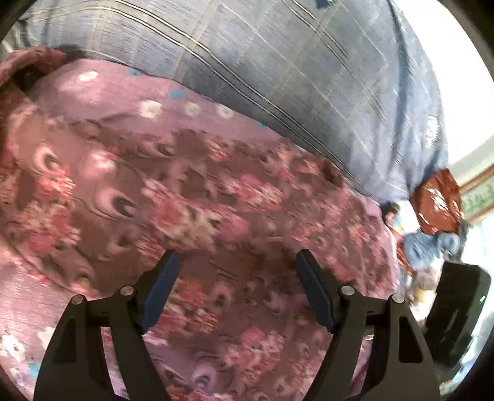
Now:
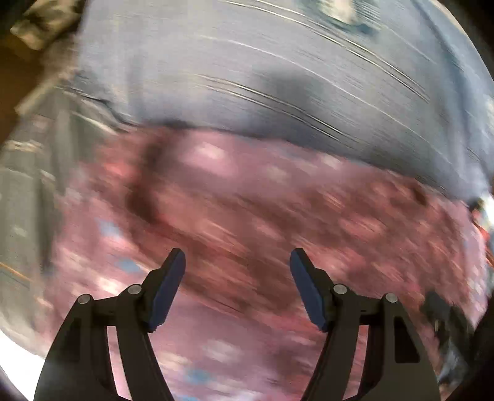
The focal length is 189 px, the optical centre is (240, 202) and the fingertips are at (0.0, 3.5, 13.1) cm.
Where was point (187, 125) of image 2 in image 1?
[84, 54]
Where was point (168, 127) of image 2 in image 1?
[62, 52]
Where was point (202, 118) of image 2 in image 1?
[102, 49]
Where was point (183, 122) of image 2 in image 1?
[81, 51]
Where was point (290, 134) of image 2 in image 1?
[190, 79]
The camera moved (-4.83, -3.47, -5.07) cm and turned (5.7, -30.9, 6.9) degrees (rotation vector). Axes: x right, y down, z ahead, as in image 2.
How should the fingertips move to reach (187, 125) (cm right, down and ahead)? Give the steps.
In image 1: (84, 54)
Lens distortion: too large to triangulate
Depth by eye ≈ 29.3 cm
Right of the camera ≈ -9.1 cm
Down from the camera ≈ -13.3 cm
From the fingertips = (right, down, depth) − fingertips = (-9.1, -13.3, 29.3) − (0.0, 3.5, 13.1) = (-9.1, -16.8, 16.2) cm
Is that point where the fingertips would close? no
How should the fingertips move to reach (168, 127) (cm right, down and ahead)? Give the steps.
In image 1: (62, 52)
Lens distortion: too large to triangulate
Depth by eye ≈ 29.4 cm
Right of the camera ≈ -12.7 cm
Down from the camera ≈ -13.3 cm
From the fingertips = (right, down, depth) − fingertips = (-12.7, -13.3, 29.4) − (0.0, 3.5, 13.1) = (-12.7, -16.8, 16.3) cm
Is that point where the fingertips would close? no
